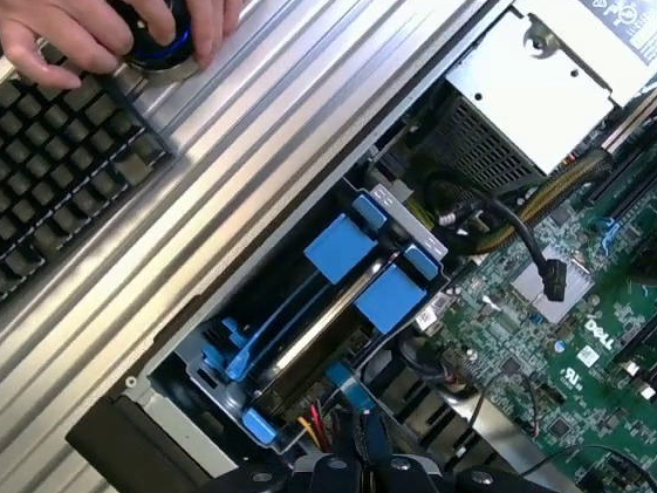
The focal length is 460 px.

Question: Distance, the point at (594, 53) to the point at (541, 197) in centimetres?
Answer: 8.6 cm

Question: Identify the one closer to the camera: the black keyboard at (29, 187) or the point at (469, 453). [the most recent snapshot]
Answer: the point at (469, 453)

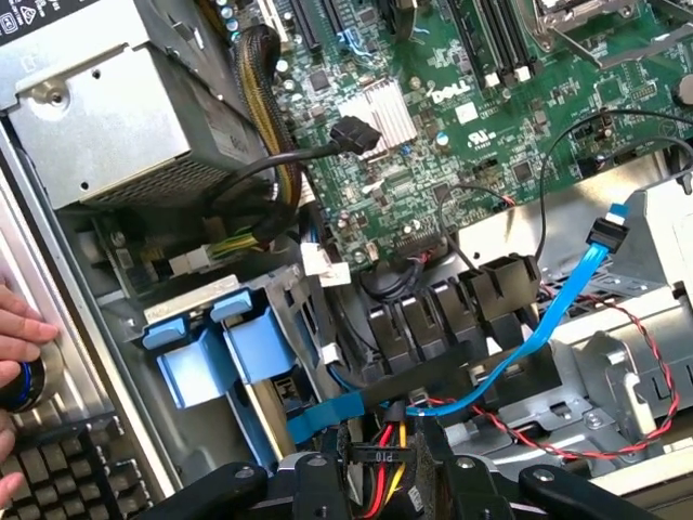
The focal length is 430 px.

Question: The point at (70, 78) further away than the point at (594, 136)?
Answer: no

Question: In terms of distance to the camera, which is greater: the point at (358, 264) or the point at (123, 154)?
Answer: the point at (358, 264)

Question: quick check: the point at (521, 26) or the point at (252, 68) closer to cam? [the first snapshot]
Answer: the point at (521, 26)

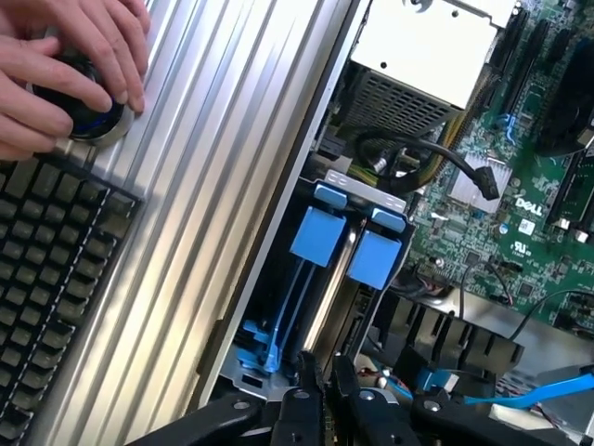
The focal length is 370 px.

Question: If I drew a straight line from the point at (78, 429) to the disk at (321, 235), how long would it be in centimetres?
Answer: 32.9 cm

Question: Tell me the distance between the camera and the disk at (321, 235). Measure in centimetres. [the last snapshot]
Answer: 18.7 cm

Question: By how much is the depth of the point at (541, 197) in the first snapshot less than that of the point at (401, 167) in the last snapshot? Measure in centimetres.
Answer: 5.0 cm

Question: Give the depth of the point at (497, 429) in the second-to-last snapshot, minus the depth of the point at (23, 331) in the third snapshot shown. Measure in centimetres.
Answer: -7.0 cm

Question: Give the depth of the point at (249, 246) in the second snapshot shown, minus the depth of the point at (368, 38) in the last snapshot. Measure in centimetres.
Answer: 7.6 cm

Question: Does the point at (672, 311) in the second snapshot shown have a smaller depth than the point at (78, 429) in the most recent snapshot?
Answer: yes

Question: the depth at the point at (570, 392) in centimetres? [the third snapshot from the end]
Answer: 34.1 cm

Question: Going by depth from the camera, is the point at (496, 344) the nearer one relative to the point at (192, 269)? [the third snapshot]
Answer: yes

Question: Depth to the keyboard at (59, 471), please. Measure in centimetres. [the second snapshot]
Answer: 32.9 cm

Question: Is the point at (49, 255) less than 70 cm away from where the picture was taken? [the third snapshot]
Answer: yes

